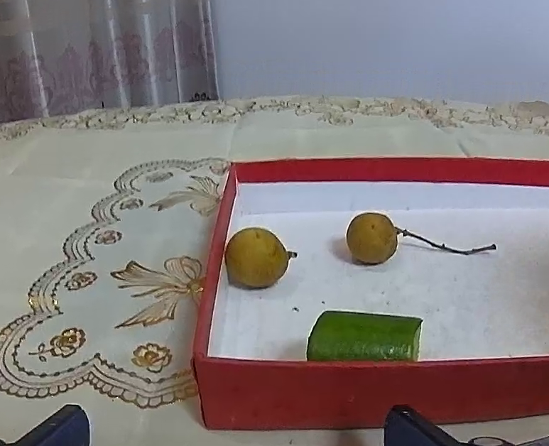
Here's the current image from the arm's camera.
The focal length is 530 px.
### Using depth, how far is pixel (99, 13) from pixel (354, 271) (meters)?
1.020 meters

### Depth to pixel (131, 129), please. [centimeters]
55.0 centimeters

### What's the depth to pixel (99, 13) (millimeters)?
1062 millimeters

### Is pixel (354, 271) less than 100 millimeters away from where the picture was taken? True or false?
false

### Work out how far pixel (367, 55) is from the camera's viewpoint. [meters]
1.223 meters

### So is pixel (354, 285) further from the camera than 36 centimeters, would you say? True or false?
false

